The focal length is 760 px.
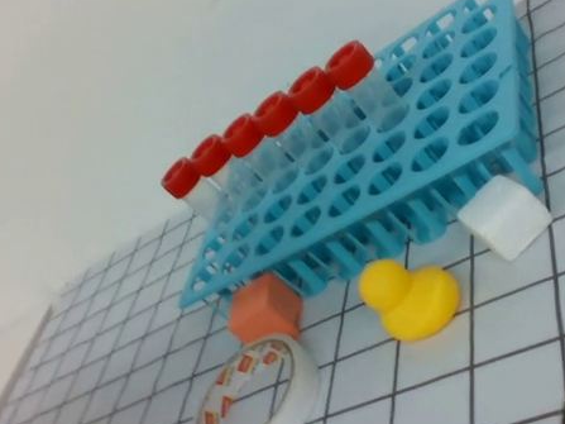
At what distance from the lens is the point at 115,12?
70.5 centimetres

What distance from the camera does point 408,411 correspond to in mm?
391

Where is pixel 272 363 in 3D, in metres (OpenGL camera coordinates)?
(-0.007, -0.098, -0.491)

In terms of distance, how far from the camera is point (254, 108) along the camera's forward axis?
0.747m

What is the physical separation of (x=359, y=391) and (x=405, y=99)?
0.201 m

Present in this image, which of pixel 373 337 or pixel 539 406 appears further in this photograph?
pixel 373 337

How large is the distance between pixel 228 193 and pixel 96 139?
0.287 metres

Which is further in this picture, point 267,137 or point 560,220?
point 267,137

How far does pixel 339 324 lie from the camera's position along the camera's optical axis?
1.576 feet

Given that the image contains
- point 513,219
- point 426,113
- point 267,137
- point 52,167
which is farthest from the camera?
point 52,167

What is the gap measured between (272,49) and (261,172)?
180mm

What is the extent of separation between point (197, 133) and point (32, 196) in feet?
0.772

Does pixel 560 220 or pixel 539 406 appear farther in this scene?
pixel 560 220

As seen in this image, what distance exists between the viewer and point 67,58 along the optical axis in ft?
2.462

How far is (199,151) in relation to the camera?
1.892 feet

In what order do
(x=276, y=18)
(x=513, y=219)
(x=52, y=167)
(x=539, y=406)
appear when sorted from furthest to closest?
(x=52, y=167) > (x=276, y=18) > (x=513, y=219) > (x=539, y=406)

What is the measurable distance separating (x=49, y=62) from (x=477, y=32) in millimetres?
435

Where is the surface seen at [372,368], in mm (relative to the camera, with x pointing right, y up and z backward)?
(51, -90, -432)

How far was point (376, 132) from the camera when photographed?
0.508 m

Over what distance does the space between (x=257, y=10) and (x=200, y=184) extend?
0.188m

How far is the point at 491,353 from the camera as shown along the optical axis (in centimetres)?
38.0

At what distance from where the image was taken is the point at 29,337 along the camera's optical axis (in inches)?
35.82

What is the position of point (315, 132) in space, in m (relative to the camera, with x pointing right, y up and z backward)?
(0.023, 0.056, -0.533)
